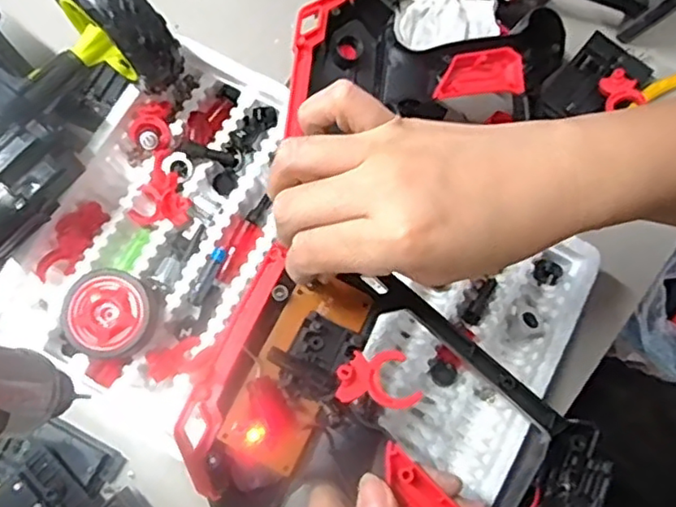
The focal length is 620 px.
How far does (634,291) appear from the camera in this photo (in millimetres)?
462

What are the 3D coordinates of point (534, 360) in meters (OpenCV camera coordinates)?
(0.128, 0.070, 0.409)

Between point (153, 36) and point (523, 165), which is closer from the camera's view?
point (523, 165)

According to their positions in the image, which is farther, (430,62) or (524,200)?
(430,62)

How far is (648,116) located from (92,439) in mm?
383

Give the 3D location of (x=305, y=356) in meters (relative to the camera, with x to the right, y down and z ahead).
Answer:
(-0.016, 0.051, 0.304)

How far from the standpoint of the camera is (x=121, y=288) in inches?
15.66

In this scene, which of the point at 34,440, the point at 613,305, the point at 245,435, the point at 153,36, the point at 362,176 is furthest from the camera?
the point at 613,305

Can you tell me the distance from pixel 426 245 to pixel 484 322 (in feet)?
0.69

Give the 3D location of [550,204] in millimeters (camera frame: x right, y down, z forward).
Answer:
(85, -20, 253)

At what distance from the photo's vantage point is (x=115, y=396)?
40.6 cm

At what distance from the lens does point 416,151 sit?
0.25m

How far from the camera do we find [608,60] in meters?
0.48

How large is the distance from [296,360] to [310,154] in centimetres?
10.3

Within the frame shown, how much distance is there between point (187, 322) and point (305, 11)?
0.22 m

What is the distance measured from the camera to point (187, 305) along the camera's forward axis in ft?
1.36

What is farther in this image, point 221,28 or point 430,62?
point 221,28

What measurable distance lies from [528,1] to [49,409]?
1.462 ft

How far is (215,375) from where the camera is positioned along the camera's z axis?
305mm

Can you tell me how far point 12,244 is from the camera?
381mm

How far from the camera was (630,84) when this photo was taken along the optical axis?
1.538ft

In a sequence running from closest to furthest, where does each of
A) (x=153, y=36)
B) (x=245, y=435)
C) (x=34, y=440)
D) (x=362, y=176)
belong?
(x=362, y=176)
(x=245, y=435)
(x=153, y=36)
(x=34, y=440)

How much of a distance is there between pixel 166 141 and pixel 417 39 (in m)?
0.20
